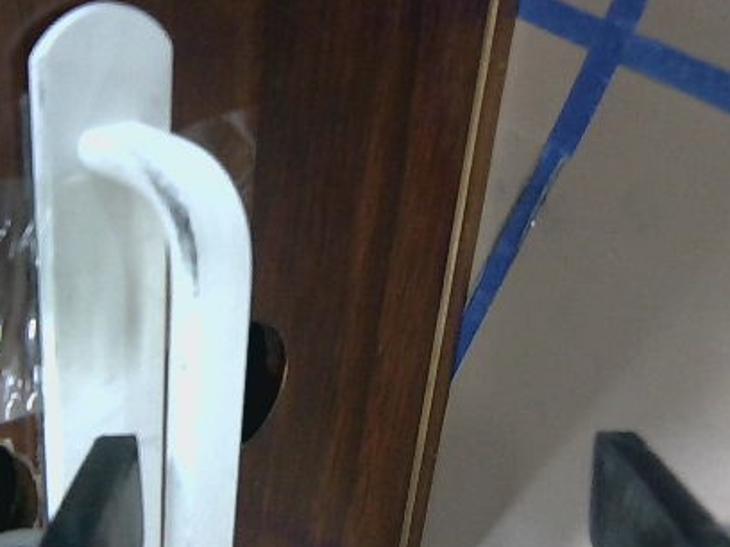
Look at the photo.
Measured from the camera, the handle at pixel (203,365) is 14.2 cm away.
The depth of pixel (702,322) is 25.3 cm.
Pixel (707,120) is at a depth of 23.6 cm.
